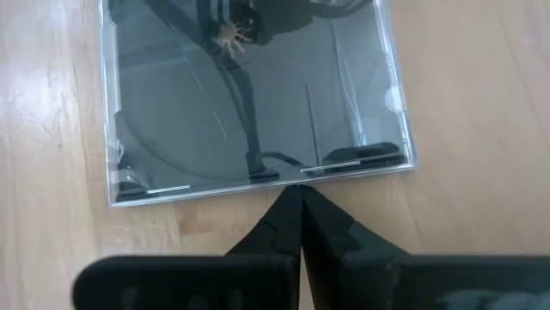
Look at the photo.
Work out where to send the fingers, relative to themselves, to reach the case. Report lengths in millimetres. A rough figure will do. Don't use digits.
Left: eighteen millimetres, up: thirty-six millimetres, forward: seventeen millimetres.

